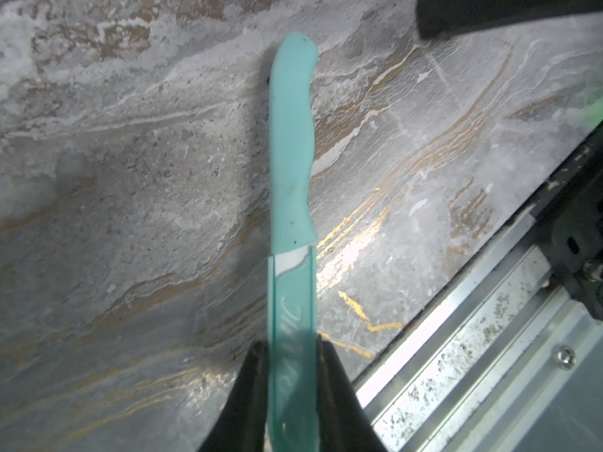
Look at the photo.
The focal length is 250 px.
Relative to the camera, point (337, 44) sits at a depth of 5.1 in.
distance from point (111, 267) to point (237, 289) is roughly 2.2 in
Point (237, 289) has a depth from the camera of 4.8 in.
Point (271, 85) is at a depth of 4.4 in.
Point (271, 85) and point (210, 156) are 1.7 in apart.
